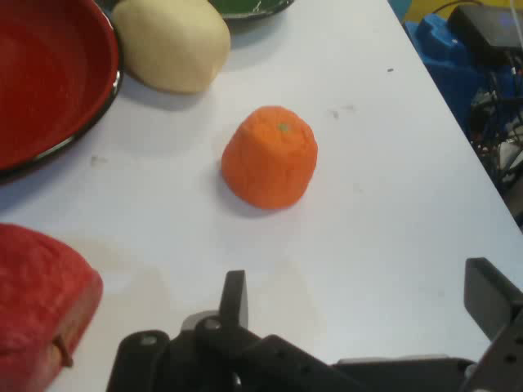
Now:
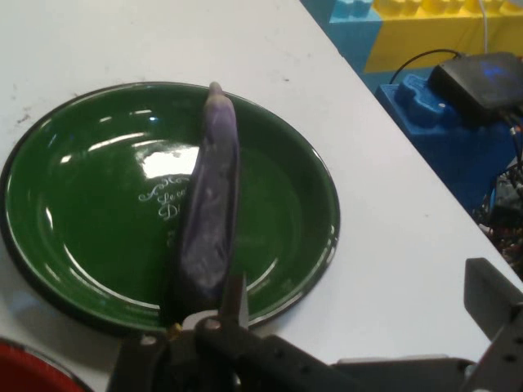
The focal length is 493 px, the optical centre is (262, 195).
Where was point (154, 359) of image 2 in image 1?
on the gripper
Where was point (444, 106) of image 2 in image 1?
[456, 42]
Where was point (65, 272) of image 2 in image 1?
out of view
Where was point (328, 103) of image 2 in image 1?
out of view
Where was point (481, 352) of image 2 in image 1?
[379, 101]
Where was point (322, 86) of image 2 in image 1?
out of view
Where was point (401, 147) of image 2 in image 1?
out of view
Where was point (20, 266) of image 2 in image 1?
out of view
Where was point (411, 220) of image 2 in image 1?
[360, 31]
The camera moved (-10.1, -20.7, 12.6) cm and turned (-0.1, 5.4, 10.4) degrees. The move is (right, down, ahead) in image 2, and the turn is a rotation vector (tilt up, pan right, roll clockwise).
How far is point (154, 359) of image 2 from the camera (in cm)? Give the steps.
In image 1: it moves with the camera, so can't triangulate
Depth by eye ≈ 11.3 cm
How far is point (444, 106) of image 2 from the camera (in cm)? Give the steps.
In image 1: (456, 42)
Lens distortion: small
Without the rotation = (456, 42) rotated by (0.1, -5.4, -10.4) degrees = (375, 18)
Disparity in y = 18 - 106 = -88 px
Pixels from centre = 18 - 195 = -177 px
Depth = (focal length × move down - pixels from centre × move ahead) / disparity = (493 × (-20.7) - (-177) × 12.6) / (-88) = (-10205.1 - (-2230.2)) / (-88) = -7974.9 / (-88) = 90.6 cm
